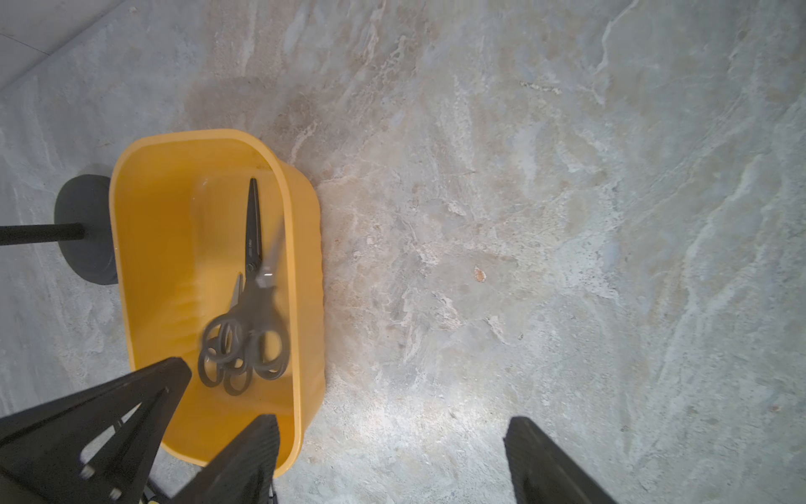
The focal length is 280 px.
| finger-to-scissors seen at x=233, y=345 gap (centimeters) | 24.4 |
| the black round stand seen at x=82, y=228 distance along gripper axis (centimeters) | 22.5 |
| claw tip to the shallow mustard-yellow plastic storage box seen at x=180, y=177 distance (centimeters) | 28.1 |
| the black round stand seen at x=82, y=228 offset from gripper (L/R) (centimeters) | left by 33.5 |
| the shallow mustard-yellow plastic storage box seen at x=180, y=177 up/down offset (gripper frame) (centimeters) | up by 4.1 |
